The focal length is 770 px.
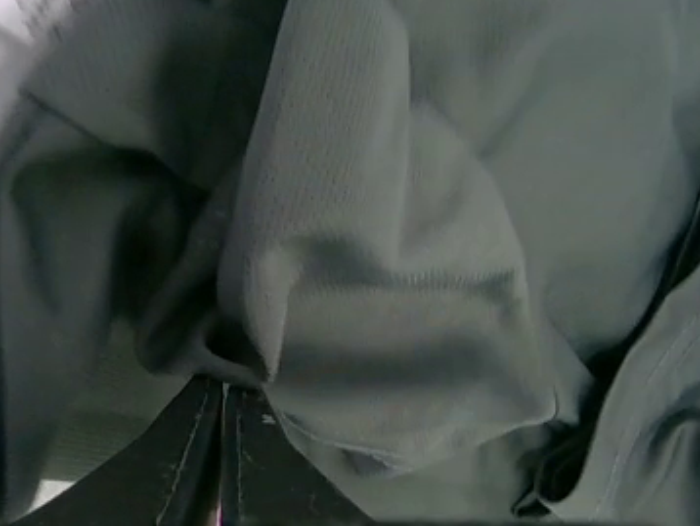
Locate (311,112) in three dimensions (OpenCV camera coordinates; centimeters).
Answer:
(-0.7, -2.6, 13.3)

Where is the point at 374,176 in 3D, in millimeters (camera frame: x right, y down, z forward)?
(4, -15, 140)

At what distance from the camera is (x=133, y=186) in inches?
5.74

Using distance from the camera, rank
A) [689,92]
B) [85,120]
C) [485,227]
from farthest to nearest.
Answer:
[689,92], [485,227], [85,120]

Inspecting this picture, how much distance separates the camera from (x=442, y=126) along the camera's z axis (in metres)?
0.175

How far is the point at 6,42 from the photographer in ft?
0.424

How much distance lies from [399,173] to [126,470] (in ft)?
0.261

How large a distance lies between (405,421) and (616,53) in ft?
0.360

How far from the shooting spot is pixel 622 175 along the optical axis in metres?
0.228

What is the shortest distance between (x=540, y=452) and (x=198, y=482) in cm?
19.3

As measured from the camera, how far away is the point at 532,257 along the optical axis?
0.220 metres

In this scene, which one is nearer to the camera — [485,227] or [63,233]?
[63,233]

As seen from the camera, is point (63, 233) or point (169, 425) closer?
point (169, 425)

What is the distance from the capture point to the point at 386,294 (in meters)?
0.165

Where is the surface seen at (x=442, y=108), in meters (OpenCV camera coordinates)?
(0.021, -0.035, 0.183)

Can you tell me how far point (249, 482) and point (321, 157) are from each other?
0.063m

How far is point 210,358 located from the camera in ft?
0.461

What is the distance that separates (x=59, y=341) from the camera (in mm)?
137

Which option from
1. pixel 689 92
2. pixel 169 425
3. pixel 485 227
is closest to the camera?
pixel 169 425

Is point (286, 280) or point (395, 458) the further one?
point (395, 458)

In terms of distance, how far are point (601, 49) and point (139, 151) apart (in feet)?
0.412

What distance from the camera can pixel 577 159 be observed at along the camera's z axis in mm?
216
